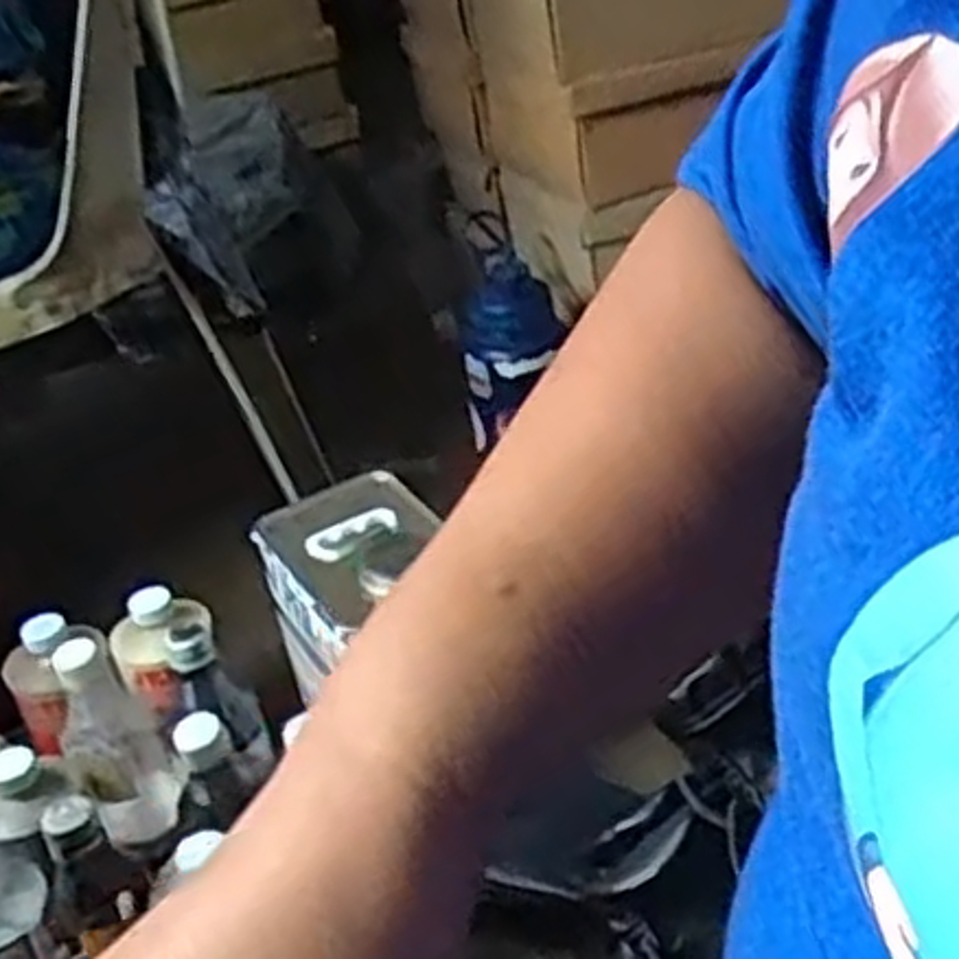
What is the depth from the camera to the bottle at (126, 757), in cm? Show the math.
Edges: (58, 644), (162, 840)
Real span parallel to the image plane ~ 15.6 cm
Apparent span = sqrt((162 - 58)**2 + (840 - 644)**2) = 222 px
Focal length ~ 1340 px
Distance = focal length * real span / apparent span = 1340 * 15.6 / 222 = 94.2 cm
